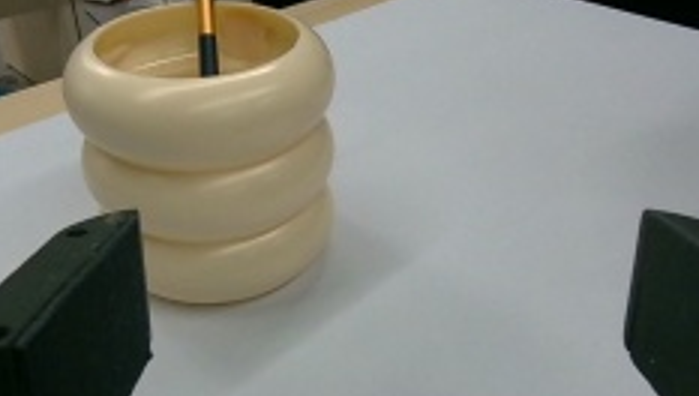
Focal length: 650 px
Is pixel (76, 373) more remote from the camera than pixel (232, 220)?
a. Yes
b. No
b

how far apart pixel (208, 226) and pixel (580, 151)
a. 24.1 centimetres
b. 45.2 centimetres
a

At what distance from the camera does pixel (49, 388) appear?
a. 7.0 centimetres
b. 18.2 centimetres
c. 11.3 centimetres
a

Who's closer to the camera, pixel (433, 325) or pixel (154, 163)?
a. pixel (154, 163)
b. pixel (433, 325)
a

Please determine how far apart pixel (49, 388) and pixel (433, 325) are.
a. 43.6 centimetres
b. 91.0 centimetres
c. 189.9 centimetres
d. 20.9 centimetres
d

Please report the distance between the lens and pixel (580, 151).
a. 38.6 centimetres
b. 59.5 centimetres
c. 141.7 centimetres
d. 91.8 centimetres
a

